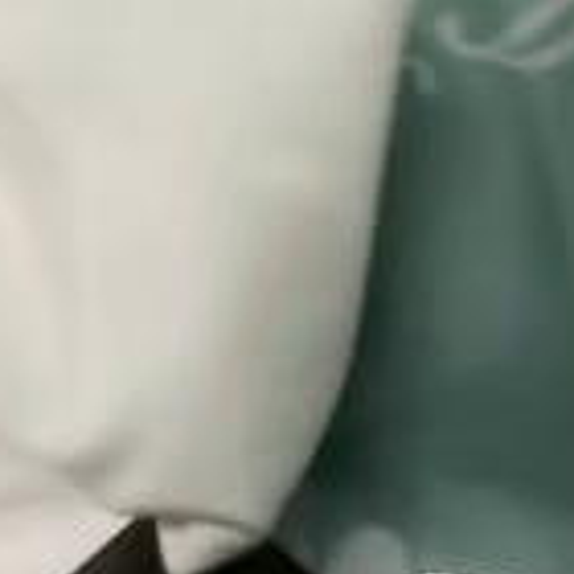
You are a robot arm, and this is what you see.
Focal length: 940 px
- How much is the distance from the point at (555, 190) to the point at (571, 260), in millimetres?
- About 9 mm.
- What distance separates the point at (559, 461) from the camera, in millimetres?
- About 138 mm from the camera.
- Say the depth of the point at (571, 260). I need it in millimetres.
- 127 mm.
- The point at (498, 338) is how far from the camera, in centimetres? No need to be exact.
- Around 14 cm.
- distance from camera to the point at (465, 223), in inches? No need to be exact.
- 5 in or so.
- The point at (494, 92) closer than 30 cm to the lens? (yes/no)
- Yes
